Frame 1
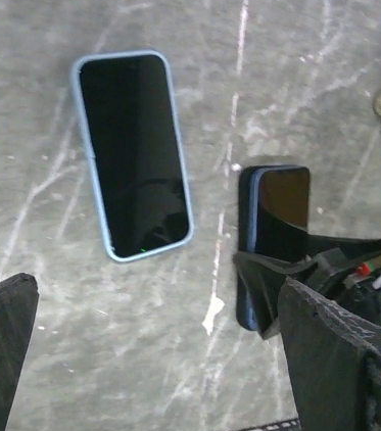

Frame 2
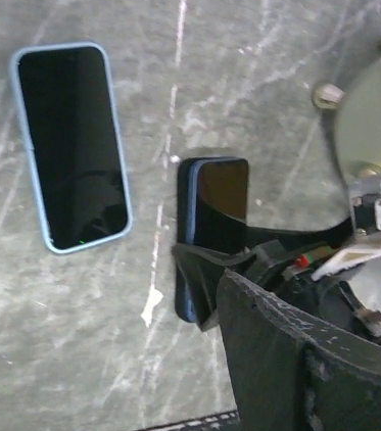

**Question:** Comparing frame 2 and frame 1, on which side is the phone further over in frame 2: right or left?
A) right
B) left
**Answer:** B

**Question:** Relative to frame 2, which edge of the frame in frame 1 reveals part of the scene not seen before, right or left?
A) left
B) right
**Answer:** A

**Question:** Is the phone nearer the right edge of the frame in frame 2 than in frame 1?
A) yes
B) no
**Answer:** B

